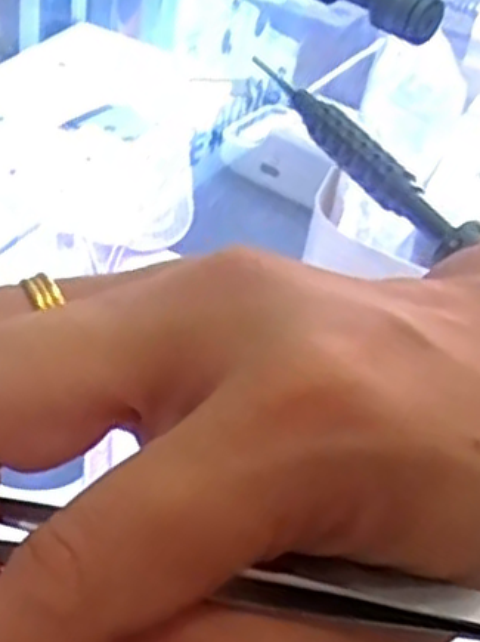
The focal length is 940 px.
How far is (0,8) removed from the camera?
205.1cm

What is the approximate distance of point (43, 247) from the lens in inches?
24.09

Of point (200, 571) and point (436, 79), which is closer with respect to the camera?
point (200, 571)

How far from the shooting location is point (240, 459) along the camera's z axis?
116 millimetres

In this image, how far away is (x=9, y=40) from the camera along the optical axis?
207.4cm

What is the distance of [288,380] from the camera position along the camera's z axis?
0.389ft

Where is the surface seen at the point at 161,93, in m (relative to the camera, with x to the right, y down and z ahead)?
(-0.068, -0.190, 0.821)

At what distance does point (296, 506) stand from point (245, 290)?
0.103 feet

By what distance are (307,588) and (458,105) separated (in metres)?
0.670

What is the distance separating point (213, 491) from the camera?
0.115 m

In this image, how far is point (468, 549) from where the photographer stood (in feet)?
0.435

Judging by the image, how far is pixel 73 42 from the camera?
85.6cm

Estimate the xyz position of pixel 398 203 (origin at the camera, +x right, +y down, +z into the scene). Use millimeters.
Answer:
(41, -31, 265)

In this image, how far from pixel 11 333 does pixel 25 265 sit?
0.485 m

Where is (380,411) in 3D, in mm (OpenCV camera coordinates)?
(17, 12, 122)

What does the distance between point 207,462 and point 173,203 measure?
549mm

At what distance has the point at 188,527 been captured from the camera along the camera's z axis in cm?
11.5

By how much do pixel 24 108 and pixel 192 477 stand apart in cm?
64.7
